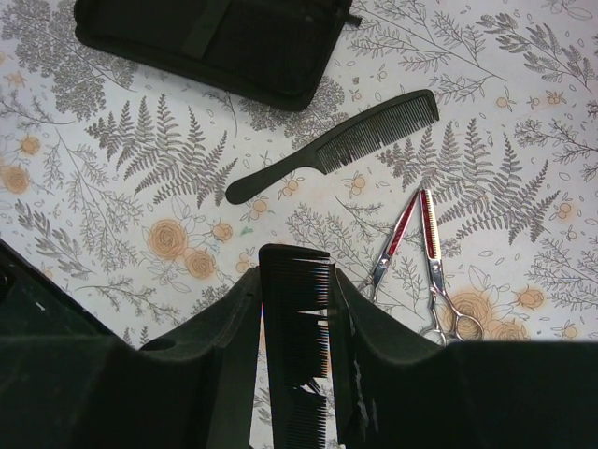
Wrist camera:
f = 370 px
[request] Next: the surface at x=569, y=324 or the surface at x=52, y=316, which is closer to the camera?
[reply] surface at x=569, y=324
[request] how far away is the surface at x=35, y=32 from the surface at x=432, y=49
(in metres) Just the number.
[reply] 0.384
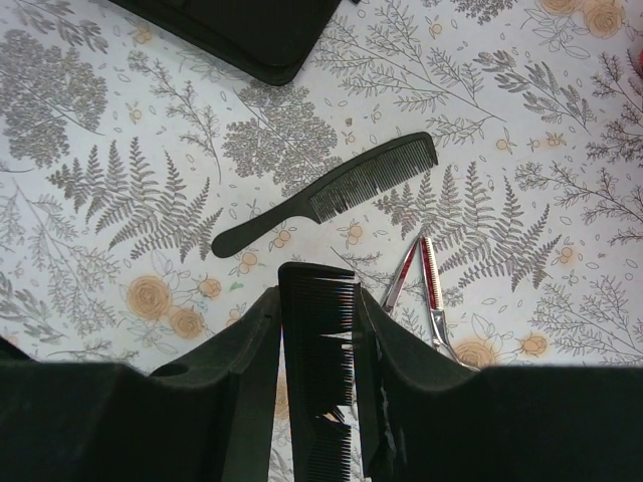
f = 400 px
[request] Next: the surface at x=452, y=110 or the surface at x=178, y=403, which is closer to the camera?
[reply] surface at x=178, y=403
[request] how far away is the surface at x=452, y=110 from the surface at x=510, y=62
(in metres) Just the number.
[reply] 0.059
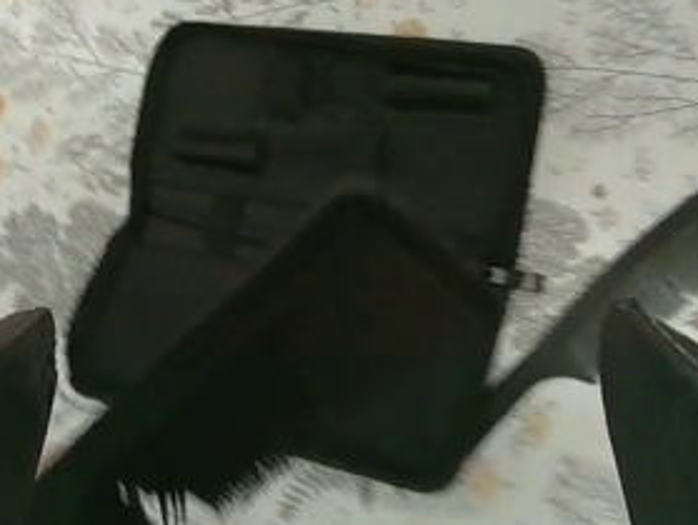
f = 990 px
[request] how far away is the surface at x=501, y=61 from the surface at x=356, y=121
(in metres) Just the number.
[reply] 0.079
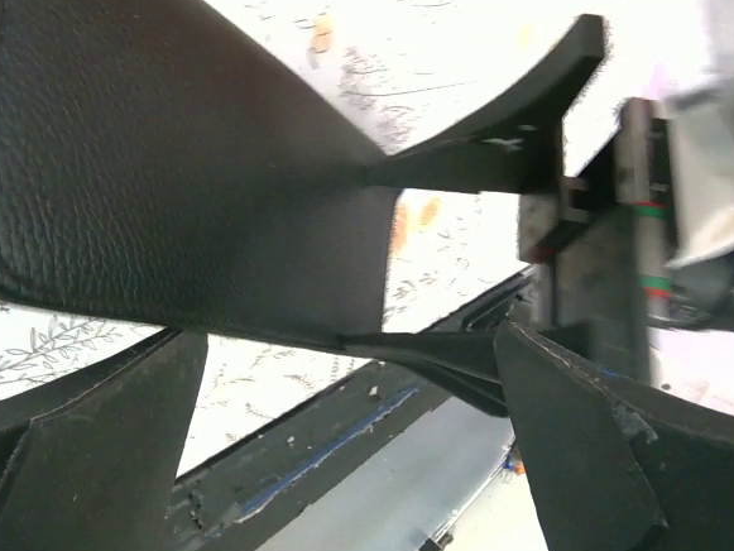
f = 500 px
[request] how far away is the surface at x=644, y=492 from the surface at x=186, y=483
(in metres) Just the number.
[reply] 0.269
